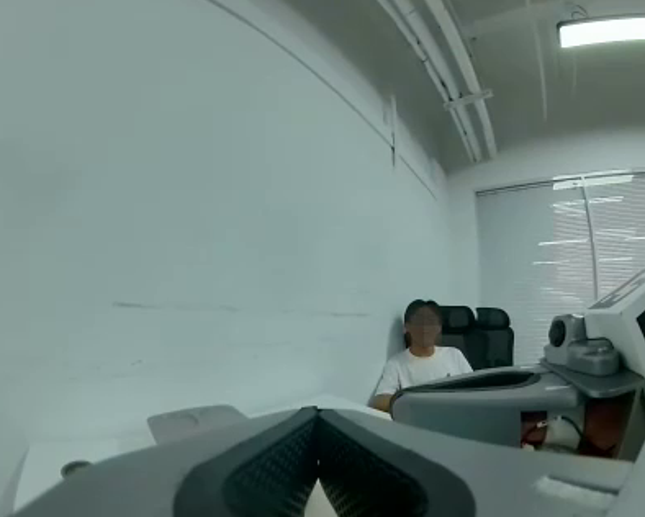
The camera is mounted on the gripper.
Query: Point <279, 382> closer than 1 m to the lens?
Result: Yes
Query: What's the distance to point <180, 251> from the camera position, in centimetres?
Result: Roughly 57.0 cm.
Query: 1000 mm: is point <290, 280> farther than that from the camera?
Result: No
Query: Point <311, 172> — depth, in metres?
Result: I'd estimate 0.962 m.
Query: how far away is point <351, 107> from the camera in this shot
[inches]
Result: The depth is 49.4 in.
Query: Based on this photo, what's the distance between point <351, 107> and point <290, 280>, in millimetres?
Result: Around 1028 mm, point to point.
